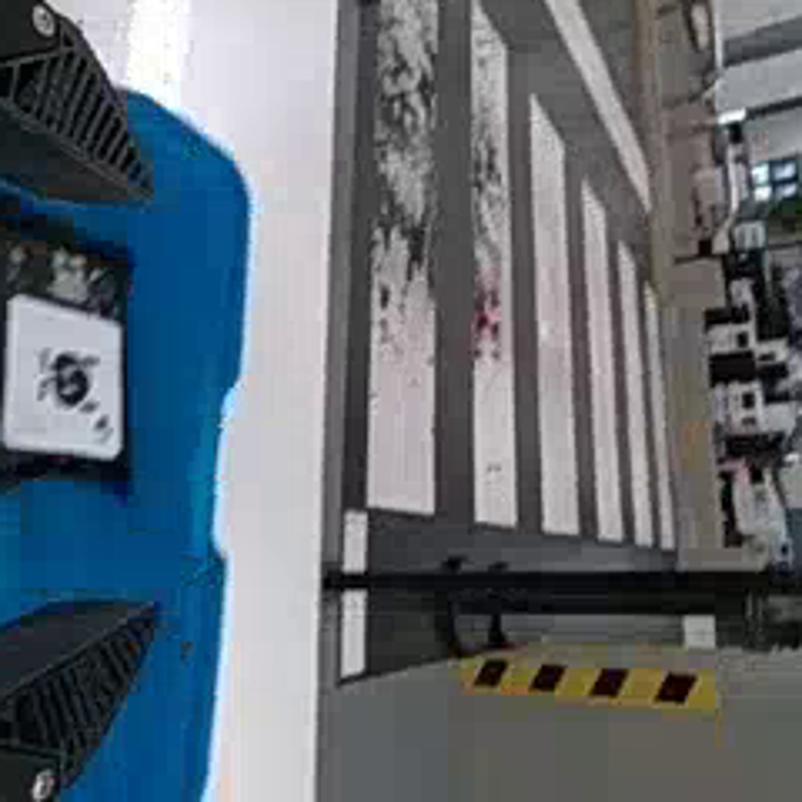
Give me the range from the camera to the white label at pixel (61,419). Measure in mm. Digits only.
318
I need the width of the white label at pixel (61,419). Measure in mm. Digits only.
52
